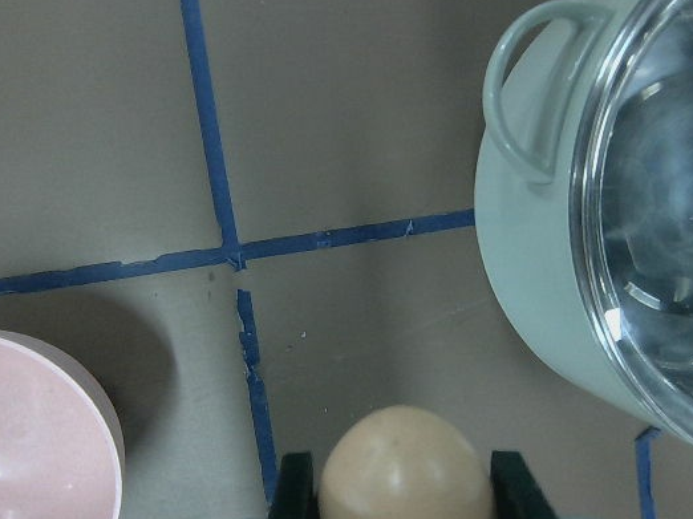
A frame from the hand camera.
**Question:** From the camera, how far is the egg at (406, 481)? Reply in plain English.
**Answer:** Roughly 14.1 centimetres.

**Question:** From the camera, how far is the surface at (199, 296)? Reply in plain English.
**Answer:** Roughly 35.5 centimetres.

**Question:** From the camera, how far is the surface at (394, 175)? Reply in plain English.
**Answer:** Roughly 35.8 centimetres.

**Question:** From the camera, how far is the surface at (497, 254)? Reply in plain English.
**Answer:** Roughly 32.8 centimetres.

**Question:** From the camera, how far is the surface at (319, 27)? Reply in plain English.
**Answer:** Roughly 34.5 centimetres.

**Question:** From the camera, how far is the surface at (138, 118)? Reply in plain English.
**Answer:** Roughly 34.0 centimetres.

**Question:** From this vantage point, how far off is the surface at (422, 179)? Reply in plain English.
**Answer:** Roughly 36.0 centimetres from the viewpoint.

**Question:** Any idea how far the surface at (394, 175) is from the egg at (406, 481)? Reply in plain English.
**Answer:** I'd say 24.0 centimetres.

